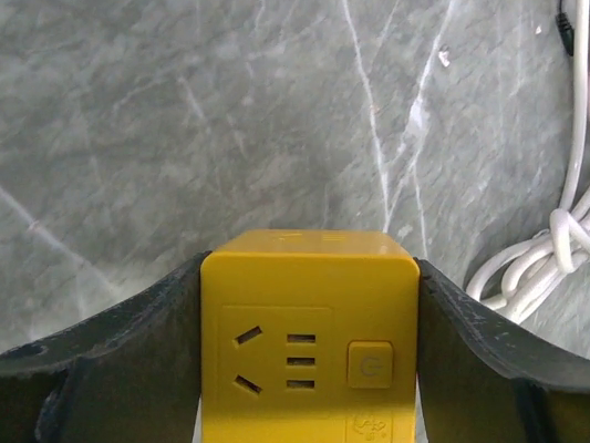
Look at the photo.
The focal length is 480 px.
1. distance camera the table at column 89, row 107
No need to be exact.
Roughly 156 mm.
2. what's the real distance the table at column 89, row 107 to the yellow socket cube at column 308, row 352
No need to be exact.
Roughly 103 mm.
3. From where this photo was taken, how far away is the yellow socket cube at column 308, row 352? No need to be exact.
Roughly 127 mm.
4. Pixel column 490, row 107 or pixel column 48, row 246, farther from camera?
Pixel column 490, row 107.
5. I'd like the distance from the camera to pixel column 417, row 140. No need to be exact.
Roughly 224 mm.
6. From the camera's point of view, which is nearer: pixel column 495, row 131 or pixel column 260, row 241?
Pixel column 260, row 241.
